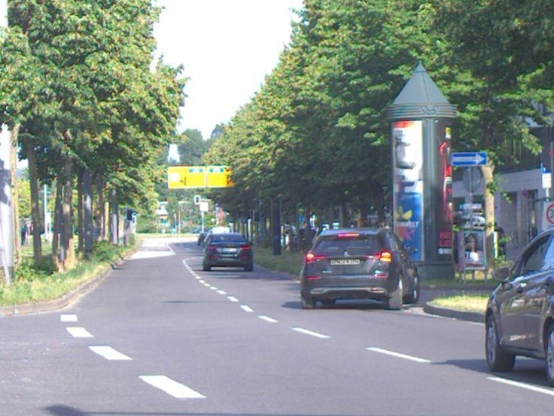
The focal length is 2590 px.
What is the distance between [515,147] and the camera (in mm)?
69265

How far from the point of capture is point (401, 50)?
67.6 metres

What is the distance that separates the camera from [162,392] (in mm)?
22024

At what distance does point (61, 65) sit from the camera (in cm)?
5847

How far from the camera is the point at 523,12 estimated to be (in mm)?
48406

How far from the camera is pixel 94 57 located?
195ft

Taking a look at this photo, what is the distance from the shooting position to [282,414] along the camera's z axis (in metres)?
19.6

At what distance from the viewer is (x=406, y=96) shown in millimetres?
70218

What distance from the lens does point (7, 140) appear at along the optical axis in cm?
4977
